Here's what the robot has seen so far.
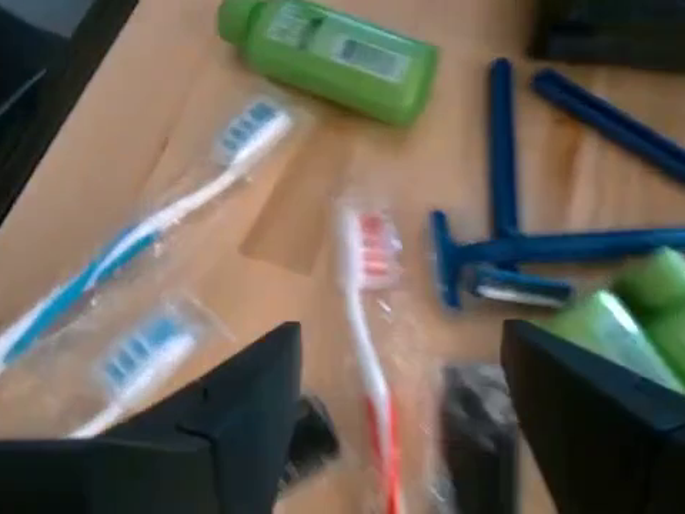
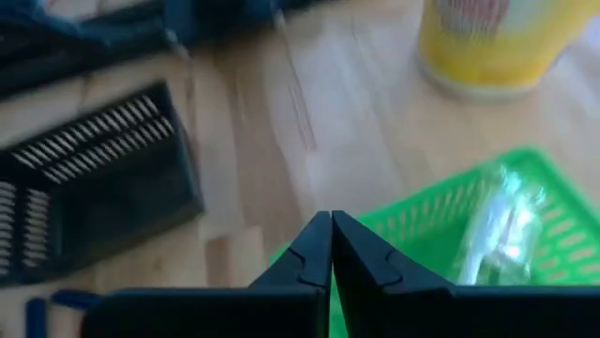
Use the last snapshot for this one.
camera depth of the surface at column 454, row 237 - 18 centimetres
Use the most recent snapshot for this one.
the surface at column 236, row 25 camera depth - 29 centimetres
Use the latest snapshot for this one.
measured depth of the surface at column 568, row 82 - 22 centimetres
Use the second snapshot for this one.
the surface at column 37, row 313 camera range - 22 centimetres
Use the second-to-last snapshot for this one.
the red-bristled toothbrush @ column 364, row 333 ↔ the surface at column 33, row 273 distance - 13 centimetres
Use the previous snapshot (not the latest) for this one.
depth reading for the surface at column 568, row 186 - 18 centimetres
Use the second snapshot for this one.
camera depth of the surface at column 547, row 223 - 15 centimetres
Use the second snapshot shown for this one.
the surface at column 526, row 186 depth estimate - 15 centimetres
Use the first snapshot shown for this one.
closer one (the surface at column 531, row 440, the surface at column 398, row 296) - The surface at column 531, row 440
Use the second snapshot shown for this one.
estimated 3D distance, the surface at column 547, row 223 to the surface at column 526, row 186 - 2 centimetres
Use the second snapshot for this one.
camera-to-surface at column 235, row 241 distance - 22 centimetres
